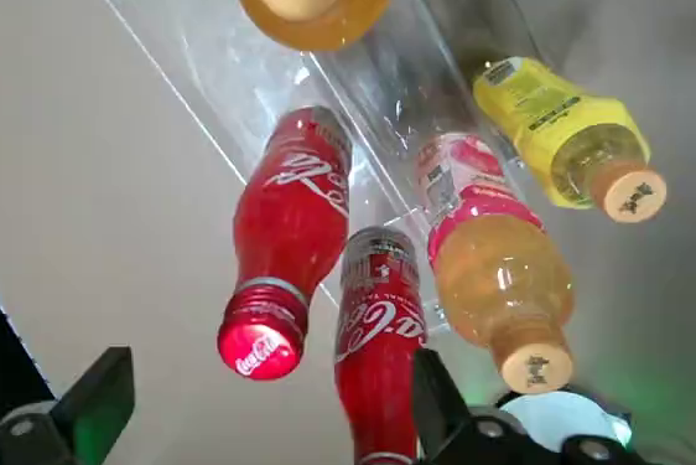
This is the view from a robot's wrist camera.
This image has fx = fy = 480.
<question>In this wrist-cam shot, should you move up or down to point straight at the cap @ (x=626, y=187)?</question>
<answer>Up</answer>
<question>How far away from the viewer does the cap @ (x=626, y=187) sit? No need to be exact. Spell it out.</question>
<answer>Two hundred thirty-six millimetres</answer>
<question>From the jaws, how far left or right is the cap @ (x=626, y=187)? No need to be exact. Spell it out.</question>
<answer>One hundred sixty-seven millimetres to the right</answer>
